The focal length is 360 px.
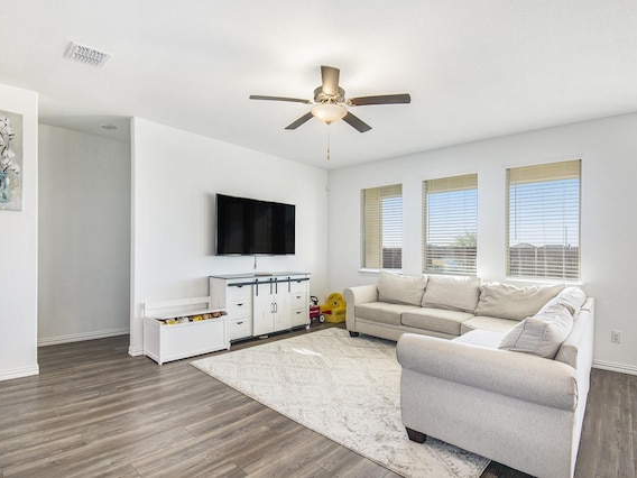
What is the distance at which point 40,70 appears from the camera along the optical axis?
2969 millimetres

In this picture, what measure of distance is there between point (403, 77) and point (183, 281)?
344 centimetres

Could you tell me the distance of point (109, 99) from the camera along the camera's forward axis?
3551 mm

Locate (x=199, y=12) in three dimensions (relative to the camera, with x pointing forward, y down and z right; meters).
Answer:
(2.22, -1.40, -0.74)

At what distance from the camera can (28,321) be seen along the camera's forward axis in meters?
3.42

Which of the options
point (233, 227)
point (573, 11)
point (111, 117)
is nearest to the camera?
point (573, 11)

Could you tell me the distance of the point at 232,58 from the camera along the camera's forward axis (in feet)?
9.05

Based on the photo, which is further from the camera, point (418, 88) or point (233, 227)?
point (233, 227)

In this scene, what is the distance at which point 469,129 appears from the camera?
4385mm

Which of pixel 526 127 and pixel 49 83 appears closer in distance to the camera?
pixel 49 83

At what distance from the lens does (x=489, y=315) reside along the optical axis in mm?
4149

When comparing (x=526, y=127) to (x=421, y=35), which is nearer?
(x=421, y=35)

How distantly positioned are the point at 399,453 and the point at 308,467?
0.56 m

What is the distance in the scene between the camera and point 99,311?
485 cm

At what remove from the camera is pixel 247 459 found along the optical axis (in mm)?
2101

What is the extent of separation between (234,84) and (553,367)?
3.12 m

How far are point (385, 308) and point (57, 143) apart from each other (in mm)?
4683

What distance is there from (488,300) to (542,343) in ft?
7.96

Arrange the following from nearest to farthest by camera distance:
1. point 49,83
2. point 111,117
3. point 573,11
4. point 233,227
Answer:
point 573,11 < point 49,83 < point 111,117 < point 233,227

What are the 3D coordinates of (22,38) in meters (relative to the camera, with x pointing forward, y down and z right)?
(2.50, -1.41, -2.09)

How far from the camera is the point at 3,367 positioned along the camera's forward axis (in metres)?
3.26

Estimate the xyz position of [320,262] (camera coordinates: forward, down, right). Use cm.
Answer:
(651, 42, 3)

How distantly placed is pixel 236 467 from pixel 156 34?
2798mm
